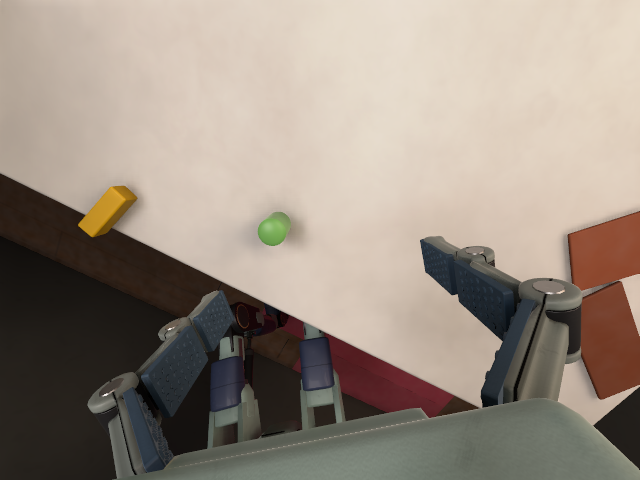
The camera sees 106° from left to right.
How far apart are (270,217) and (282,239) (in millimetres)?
32

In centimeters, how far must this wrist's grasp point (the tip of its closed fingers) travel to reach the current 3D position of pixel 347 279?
21.6

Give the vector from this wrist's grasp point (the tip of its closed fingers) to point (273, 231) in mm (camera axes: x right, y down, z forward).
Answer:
(-59, -39, 133)

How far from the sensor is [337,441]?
0.039m

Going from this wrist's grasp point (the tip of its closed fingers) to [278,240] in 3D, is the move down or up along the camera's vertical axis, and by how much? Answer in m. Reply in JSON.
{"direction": "up", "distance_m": 0.028}

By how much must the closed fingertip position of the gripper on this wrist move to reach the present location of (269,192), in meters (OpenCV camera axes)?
(-0.073, -0.095, 0.173)

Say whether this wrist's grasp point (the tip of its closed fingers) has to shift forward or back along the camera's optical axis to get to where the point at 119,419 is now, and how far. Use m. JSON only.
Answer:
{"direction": "back", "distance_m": 0.079}

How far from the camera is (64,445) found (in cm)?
68.3

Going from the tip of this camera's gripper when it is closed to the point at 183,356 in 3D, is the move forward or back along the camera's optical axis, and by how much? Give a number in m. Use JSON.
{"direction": "back", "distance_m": 0.048}

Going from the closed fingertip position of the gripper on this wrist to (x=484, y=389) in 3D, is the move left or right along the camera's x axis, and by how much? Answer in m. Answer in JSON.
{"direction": "right", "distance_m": 0.038}

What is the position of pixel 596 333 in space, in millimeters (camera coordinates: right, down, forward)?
(447, 151, 392)

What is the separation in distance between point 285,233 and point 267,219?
2.8cm

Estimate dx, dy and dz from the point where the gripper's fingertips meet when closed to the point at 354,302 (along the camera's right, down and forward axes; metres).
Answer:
(0.054, 0.072, 0.220)

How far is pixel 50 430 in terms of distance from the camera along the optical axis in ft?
2.278

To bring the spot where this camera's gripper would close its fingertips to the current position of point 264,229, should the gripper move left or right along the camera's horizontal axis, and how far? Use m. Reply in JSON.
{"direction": "left", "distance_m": 0.070}

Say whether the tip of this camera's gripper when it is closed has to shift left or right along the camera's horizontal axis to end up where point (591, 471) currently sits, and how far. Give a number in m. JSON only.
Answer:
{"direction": "right", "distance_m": 0.030}

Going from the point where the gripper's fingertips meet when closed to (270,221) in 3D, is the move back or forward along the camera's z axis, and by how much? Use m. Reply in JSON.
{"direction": "forward", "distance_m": 0.131}

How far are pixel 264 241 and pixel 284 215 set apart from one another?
53 mm

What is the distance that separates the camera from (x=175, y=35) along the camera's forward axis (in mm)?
290

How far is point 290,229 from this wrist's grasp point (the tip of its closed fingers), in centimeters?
19.8
